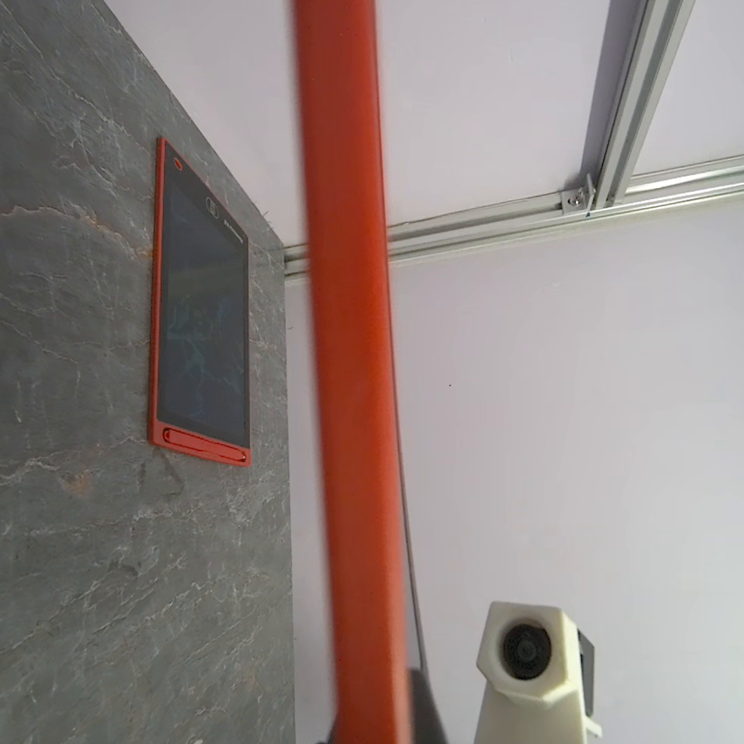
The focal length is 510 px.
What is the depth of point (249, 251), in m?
0.531
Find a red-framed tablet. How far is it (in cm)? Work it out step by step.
Pixel: (199, 423)
Edge pixels: (200, 178), (200, 457)
Size in pixels = 457 - 178 = 279 px
Physical size ~ 22.3 cm
Distance = focal length * physical size / size in pixels = 510 * 22.3 / 279 = 40.8 cm
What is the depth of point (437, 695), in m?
0.582
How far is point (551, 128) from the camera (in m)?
0.518
